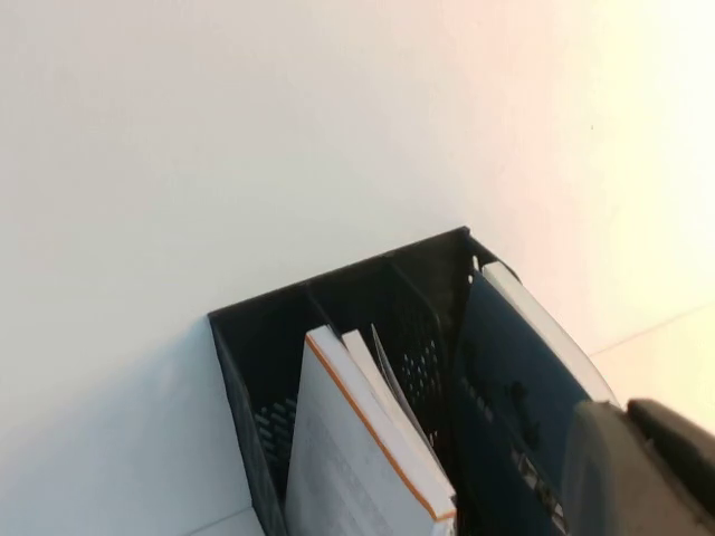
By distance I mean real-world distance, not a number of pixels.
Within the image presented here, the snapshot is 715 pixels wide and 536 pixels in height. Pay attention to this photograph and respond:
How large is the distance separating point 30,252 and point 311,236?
199mm

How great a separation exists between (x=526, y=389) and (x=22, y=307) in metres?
0.369

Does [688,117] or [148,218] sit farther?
[688,117]

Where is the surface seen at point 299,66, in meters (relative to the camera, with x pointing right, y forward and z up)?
(-0.035, 0.448, 0.140)

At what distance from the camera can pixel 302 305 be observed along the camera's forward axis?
55.7 centimetres

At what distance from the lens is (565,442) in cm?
48.8

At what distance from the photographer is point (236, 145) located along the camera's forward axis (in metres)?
0.462

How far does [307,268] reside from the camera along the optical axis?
1.814 ft

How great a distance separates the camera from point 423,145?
0.533m

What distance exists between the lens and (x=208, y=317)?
530 mm

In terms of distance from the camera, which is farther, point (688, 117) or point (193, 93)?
point (688, 117)

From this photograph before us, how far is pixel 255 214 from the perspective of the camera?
1.641ft

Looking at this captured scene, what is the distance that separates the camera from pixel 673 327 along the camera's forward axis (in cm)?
85.5

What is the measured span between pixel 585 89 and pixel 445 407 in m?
0.307

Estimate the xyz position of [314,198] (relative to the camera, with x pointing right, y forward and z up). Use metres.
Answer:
(-0.030, 0.515, 0.060)

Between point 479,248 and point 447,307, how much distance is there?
6.9 cm
